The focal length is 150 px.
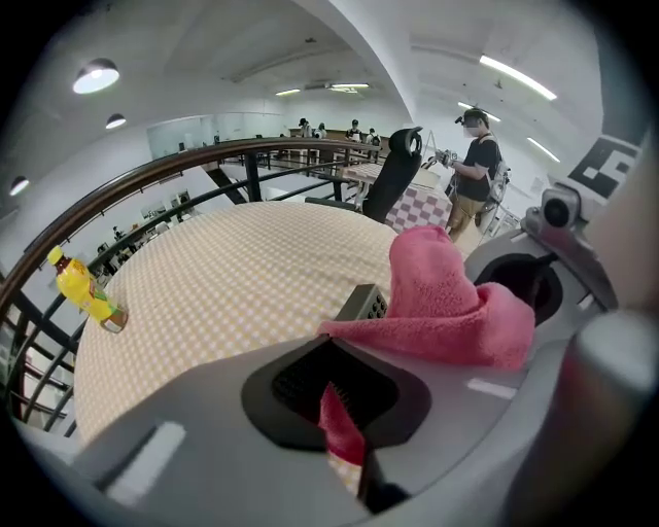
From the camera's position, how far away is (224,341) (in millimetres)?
207

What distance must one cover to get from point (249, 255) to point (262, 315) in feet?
0.54

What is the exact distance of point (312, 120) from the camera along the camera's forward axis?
5498 mm

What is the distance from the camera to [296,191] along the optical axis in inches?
48.44

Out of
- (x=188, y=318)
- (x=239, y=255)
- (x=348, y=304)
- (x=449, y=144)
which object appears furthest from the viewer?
(x=449, y=144)

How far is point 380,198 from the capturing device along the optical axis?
906 millimetres

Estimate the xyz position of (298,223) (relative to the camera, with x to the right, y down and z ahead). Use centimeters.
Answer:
(-9.6, -11.5, 47.0)

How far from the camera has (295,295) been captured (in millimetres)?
284

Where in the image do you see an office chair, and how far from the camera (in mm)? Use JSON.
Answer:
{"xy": [397, 181], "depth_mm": 791}

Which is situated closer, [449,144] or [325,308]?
[325,308]

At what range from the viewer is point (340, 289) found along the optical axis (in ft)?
1.00

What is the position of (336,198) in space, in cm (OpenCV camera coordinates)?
(6.2, -54.0, 127.8)

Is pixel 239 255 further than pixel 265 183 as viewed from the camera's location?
No

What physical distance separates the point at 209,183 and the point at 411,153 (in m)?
4.91

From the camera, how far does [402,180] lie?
0.77 m

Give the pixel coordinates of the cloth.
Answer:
[443,304]

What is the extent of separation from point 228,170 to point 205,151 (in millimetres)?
7049

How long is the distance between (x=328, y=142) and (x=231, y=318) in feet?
5.15

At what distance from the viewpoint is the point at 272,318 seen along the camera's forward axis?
24.7 cm

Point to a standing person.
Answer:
(475, 170)
